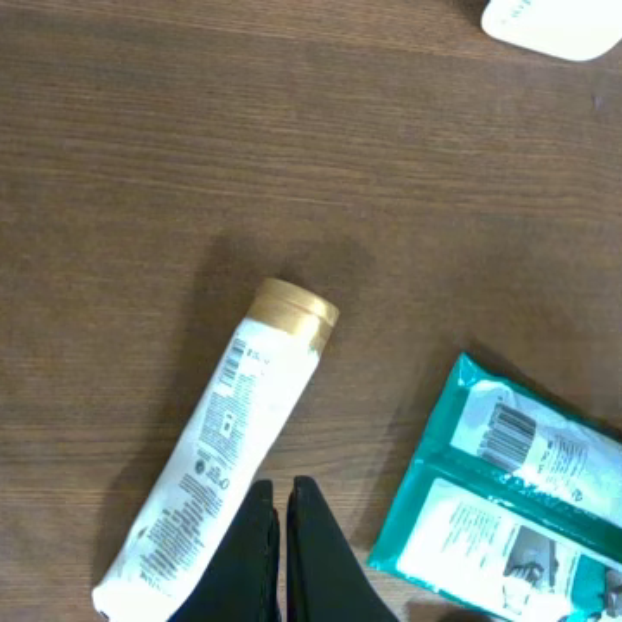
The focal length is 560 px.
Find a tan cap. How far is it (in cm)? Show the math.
Location: (289, 308)
Endpoints: (256, 292), (330, 329)
Size in the image = √((330 - 256)² + (329 - 292)²) = 83 px
Physical size ≈ 4.5 cm
Depth = focal length · physical size / size in the image = 560 · 4.5 / 83 = 30.4 cm
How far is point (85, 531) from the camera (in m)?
0.318
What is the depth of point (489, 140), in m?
0.369
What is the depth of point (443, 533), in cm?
32.7
